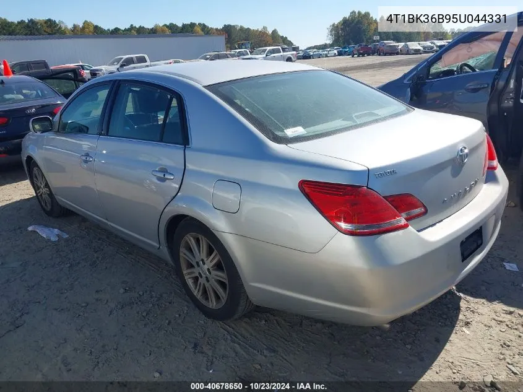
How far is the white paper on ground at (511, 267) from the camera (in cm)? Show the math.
Endpoints: (503, 262), (518, 270)
Actual span ≈ 13.3 cm
Span in pixels = √((518 − 503)² + (270 − 262)²) = 17 px
Focal length ≈ 440 px
Depth = focal length × actual span ÷ span in pixels = 440 × 13.3 ÷ 17 = 344.2 cm
